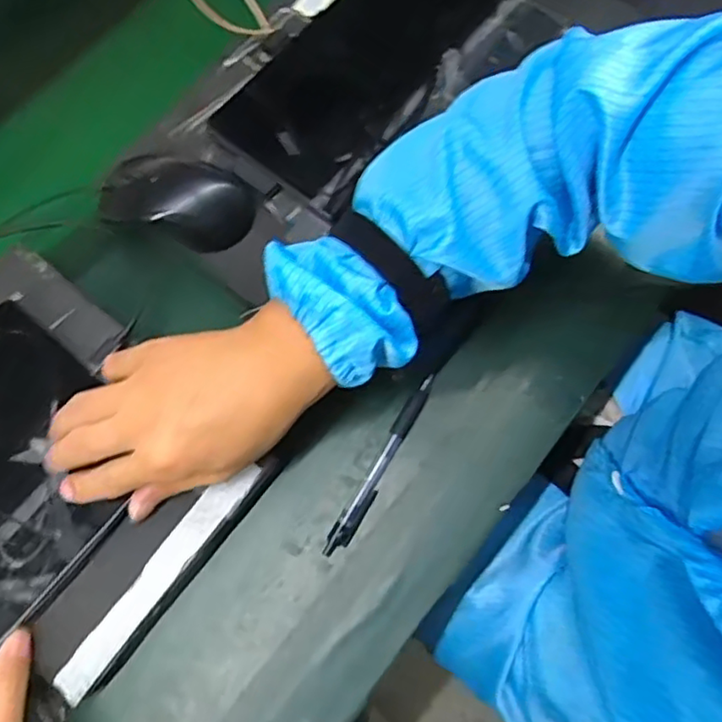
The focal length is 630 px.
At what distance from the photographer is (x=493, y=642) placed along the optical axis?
1.735 feet

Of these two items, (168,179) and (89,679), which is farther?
(168,179)

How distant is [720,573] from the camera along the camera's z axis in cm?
31.3

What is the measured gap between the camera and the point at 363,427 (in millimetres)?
438

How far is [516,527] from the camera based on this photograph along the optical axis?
1.839 feet

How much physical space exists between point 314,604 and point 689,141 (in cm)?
33.7

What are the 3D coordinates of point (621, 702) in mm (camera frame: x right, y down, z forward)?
(139, 182, 335)

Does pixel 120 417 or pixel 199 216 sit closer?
pixel 120 417

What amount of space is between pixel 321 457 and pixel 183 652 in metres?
0.15

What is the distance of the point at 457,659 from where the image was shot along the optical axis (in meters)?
0.56

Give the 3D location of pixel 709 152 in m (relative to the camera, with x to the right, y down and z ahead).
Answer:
(0.164, -0.098, 0.295)

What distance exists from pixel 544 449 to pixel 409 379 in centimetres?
10.5

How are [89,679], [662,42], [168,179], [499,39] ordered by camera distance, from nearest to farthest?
1. [662,42]
2. [89,679]
3. [168,179]
4. [499,39]

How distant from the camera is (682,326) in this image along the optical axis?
0.59 m

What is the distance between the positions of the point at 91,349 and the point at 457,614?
1.199 ft

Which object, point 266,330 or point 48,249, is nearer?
point 266,330

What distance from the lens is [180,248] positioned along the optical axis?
0.46 meters

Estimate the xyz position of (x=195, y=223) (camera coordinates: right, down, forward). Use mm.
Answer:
(-118, -98, 448)

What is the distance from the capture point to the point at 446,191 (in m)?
0.34

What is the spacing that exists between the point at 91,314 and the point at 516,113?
0.31 metres

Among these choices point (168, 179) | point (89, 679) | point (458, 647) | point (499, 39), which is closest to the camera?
point (89, 679)

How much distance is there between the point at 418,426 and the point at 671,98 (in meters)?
0.24

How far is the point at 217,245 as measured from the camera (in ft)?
1.50
